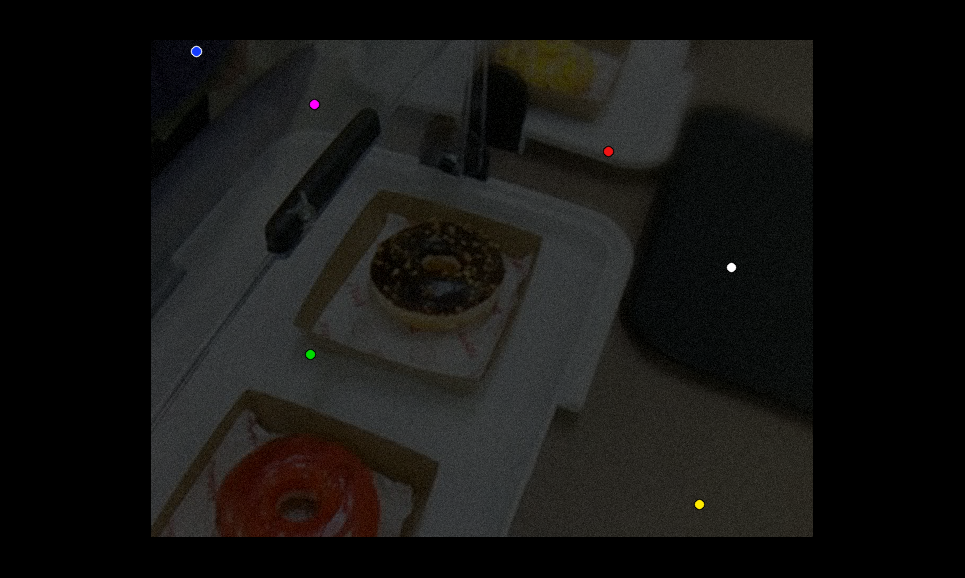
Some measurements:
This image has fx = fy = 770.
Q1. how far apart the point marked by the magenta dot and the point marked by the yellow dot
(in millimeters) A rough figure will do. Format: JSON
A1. {"result_mm": 333}

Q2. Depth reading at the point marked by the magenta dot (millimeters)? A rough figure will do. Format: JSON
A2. {"result_mm": 395}

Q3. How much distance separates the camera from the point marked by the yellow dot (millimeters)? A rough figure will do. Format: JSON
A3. {"result_mm": 463}

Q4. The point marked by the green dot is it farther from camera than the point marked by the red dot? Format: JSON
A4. {"result": false}

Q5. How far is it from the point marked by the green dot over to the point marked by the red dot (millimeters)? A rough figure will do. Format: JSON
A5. {"result_mm": 314}

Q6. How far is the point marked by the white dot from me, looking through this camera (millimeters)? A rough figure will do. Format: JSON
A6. {"result_mm": 606}

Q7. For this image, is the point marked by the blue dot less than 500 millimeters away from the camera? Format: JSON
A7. {"result": false}

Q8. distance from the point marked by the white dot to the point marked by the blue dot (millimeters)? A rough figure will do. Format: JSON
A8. {"result_mm": 501}

